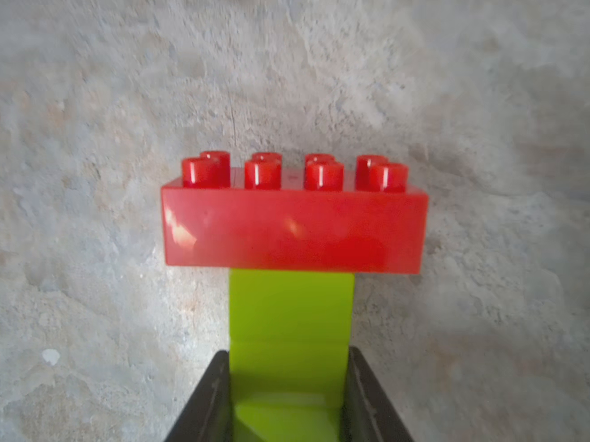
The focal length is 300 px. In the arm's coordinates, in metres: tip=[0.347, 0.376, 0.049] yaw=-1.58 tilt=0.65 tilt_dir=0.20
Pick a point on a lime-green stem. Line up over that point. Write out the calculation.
Lime-green stem: at (291, 310)
Going straight down, the gripper lands at: (285, 360)
Offset right in the picture ≈ 0.005 m
Offset up in the picture ≈ 0.018 m
Picture right, in the arm's axes = (cos(yaw), sin(yaw)) = (cos(-1.58), sin(-1.58)) = (-0.009, -1.000)
Picture up, in the arm's axes = (-sin(yaw), cos(yaw)) = (1.000, -0.009)
Move = offset right · picture right + offset up · picture up = 0.005 · (-0.009, -1.000) + 0.018 · (1.000, -0.009) = (0.018, -0.005) m
New position = tip + move = (0.347, 0.376) + (0.018, -0.005) = (0.365, 0.371) m
Length of the move = √(0.018² + (-0.005)²) = 0.019 m
Lined up before moving (within 0.02 m)? 0.019 < 0.02, so yes
